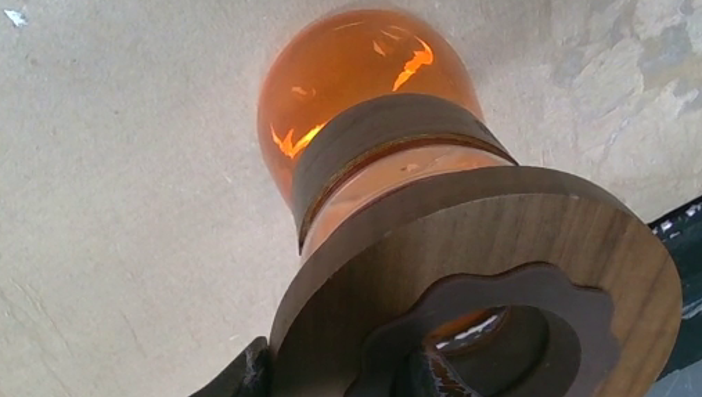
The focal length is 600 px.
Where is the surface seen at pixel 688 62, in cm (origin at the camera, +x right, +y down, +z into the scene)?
(15.3, -6.1, 26.6)

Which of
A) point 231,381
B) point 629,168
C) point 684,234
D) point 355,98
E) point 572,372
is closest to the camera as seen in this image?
point 231,381

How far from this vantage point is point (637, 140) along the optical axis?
0.924ft

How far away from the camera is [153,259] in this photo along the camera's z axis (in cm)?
27.7

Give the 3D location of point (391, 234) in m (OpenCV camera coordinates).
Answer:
(0.008, 0.007, 0.116)

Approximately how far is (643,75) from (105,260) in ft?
0.844

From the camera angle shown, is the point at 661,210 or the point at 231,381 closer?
the point at 231,381

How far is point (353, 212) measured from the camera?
0.429 ft

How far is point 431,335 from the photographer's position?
0.139 metres

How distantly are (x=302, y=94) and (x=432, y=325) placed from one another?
11.9 cm

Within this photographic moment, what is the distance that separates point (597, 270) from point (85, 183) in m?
0.210

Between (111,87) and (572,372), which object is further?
(111,87)

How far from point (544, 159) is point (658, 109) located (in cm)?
5.7

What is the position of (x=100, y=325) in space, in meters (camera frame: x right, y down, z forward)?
(-0.122, 0.062, 0.290)

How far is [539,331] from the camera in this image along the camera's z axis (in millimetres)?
146

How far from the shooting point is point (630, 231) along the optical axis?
0.124m

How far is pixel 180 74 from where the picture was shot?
0.240 meters

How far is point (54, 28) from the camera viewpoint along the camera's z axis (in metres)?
0.226

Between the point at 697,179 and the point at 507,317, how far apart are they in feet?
0.670

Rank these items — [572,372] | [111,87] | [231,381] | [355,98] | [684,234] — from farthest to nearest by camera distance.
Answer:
1. [684,234]
2. [111,87]
3. [355,98]
4. [572,372]
5. [231,381]

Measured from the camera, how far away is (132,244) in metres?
0.272

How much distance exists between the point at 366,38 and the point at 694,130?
0.172 m

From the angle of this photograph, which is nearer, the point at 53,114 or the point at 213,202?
the point at 53,114
